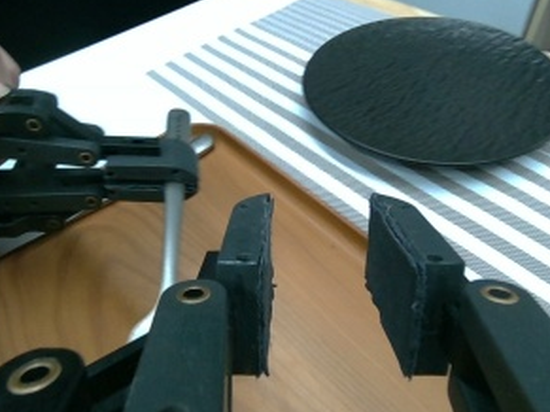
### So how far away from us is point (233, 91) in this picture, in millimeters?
381

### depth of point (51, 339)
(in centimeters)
23.0

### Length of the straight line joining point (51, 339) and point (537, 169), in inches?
13.1

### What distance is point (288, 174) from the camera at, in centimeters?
28.7

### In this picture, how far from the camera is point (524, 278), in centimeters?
23.3

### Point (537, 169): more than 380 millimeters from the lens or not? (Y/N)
N

